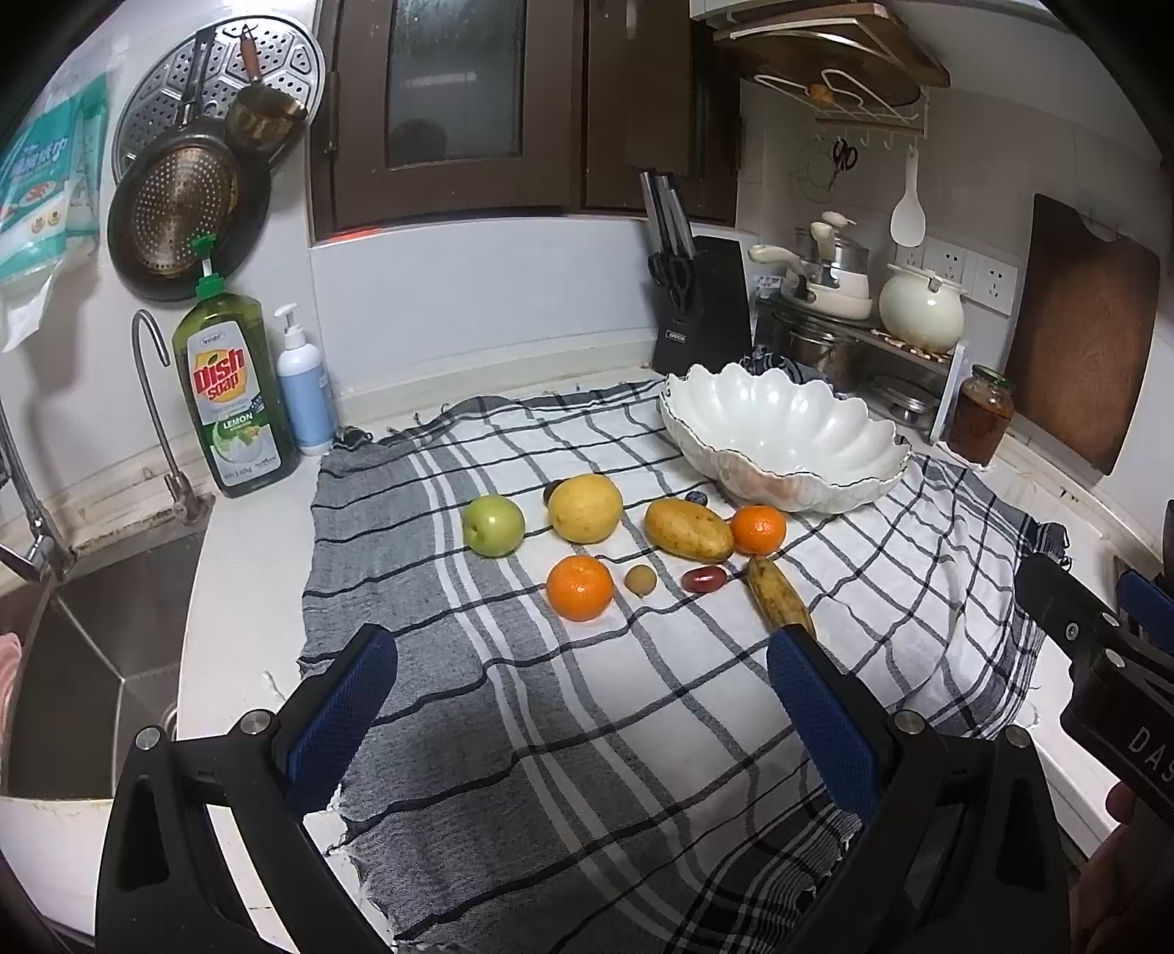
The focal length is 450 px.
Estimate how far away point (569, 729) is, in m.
0.236
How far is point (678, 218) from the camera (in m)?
0.516
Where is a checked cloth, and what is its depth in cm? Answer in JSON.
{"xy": [588, 734], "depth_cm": 23.4}
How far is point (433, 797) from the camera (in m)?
0.194
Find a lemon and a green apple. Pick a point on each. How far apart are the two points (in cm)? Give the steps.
Lemon: pixel (585, 507), depth ~ 34.6 cm
Green apple: pixel (494, 525), depth ~ 33.5 cm
Gap in the image plane ~ 7.0 cm
Depth gap = 34.6 - 33.5 = 1.1 cm
Straight-line distance = sqrt(gap in the image plane**2 + depth gap**2) = sqrt(7.0**2 + 1.1**2) = 7.1 cm
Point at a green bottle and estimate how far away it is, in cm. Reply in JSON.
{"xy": [235, 397], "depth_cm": 36.6}
